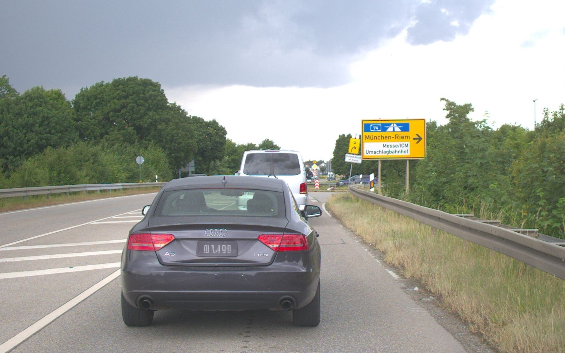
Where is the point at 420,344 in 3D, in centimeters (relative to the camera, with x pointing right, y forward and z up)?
(120, 866, -146)

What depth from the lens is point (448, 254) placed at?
14548 mm

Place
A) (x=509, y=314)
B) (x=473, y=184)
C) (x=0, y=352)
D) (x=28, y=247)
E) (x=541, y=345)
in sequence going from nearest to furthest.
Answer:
1. (x=541, y=345)
2. (x=0, y=352)
3. (x=509, y=314)
4. (x=28, y=247)
5. (x=473, y=184)

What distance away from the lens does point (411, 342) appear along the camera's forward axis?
8.76 meters

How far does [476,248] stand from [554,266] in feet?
15.1

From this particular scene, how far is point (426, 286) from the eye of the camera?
12460 millimetres

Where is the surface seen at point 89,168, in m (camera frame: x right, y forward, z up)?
(-11.55, 60.94, 0.28)

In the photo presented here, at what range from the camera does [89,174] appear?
194ft

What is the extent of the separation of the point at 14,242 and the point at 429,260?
8.95 meters

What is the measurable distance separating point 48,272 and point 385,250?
642cm

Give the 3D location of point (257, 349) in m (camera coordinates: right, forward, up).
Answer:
(-0.19, 8.37, -1.45)

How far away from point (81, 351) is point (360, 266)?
7.56 metres

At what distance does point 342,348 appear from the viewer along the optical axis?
8350 millimetres

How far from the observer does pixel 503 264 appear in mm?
12349

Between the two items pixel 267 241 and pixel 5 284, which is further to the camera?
pixel 5 284

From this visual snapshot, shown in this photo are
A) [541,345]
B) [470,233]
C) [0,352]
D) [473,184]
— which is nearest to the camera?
[541,345]

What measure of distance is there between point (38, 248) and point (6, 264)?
3.02m

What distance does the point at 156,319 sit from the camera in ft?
30.6

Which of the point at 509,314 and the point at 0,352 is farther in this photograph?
the point at 509,314

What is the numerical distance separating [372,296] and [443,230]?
6111 millimetres

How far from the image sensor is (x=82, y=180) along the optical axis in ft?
180

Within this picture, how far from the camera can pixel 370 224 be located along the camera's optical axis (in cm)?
2299

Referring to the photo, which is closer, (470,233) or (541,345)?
(541,345)
